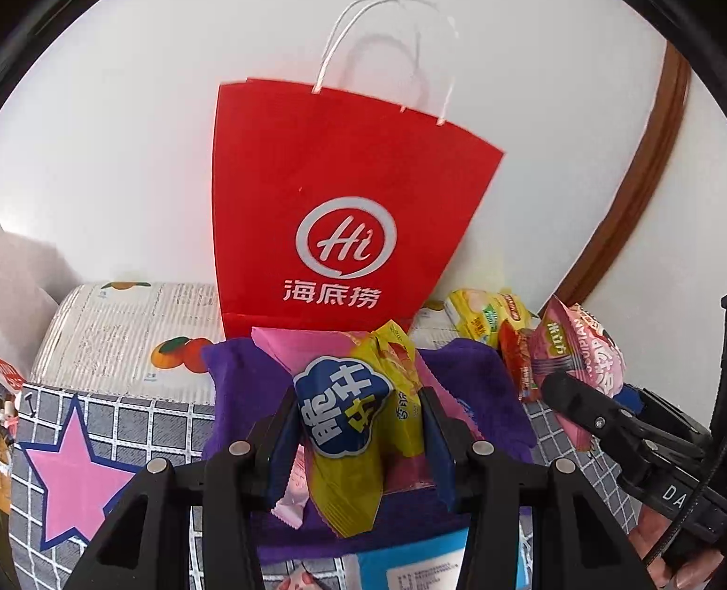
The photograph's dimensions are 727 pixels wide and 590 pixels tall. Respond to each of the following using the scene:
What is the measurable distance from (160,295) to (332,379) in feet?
1.150

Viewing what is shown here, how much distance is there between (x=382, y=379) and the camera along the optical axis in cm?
10.1

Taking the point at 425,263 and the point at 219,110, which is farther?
the point at 425,263

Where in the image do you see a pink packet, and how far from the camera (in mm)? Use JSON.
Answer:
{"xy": [308, 343], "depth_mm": 113}

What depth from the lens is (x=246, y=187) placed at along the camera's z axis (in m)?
0.190

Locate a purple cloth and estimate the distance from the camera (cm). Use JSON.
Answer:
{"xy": [478, 387], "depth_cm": 33.9}

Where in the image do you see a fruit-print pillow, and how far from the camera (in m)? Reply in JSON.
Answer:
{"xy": [129, 332], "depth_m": 0.270}

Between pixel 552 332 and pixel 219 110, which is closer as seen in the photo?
pixel 552 332

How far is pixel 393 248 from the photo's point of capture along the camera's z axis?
256 millimetres

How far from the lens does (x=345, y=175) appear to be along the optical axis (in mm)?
199

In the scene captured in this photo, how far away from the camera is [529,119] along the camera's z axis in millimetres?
299

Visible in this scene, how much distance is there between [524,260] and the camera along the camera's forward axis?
0.499 m

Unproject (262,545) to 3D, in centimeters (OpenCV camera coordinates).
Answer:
(-7.6, 18.5, 14.5)

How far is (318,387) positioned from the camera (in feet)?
0.317

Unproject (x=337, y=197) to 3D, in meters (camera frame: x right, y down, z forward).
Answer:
(-0.019, -0.074, 0.211)

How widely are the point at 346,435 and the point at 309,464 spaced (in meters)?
0.021

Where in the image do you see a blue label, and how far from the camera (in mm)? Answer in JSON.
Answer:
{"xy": [360, 425], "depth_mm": 93}

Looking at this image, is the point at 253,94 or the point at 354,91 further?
the point at 354,91

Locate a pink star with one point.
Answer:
[74, 468]

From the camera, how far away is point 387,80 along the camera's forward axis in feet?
0.817

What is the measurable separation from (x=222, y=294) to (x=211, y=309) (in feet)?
0.329

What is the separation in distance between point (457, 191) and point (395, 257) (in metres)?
0.083
